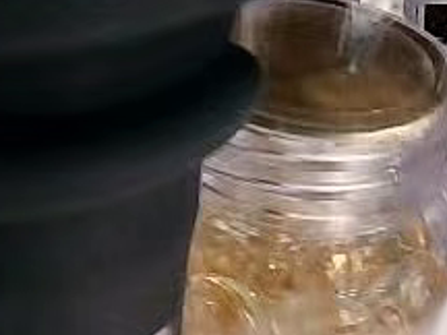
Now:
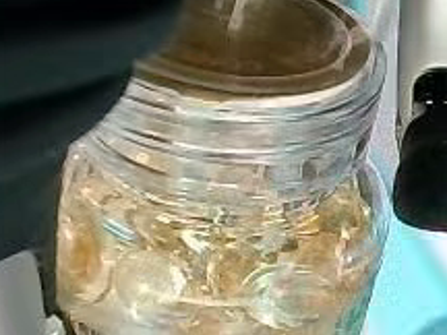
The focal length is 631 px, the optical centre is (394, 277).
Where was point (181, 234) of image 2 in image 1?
moved
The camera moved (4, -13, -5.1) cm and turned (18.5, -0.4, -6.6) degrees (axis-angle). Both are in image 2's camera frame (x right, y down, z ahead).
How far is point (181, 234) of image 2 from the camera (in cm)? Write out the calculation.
Same point in image 1: it moved, so can't triangulate
Depth ≈ 7.8 cm
